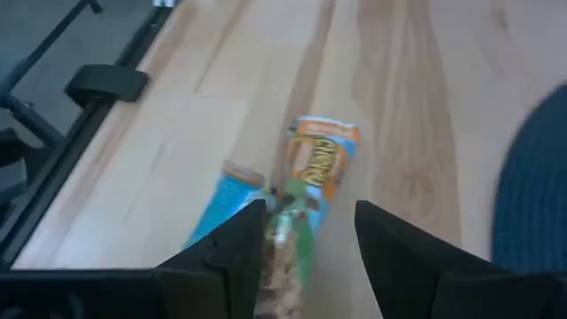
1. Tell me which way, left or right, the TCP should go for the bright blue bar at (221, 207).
Left.
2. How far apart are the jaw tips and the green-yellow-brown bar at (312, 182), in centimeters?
3.3 cm.
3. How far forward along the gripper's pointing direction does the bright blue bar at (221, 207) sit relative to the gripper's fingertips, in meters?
0.032 m.
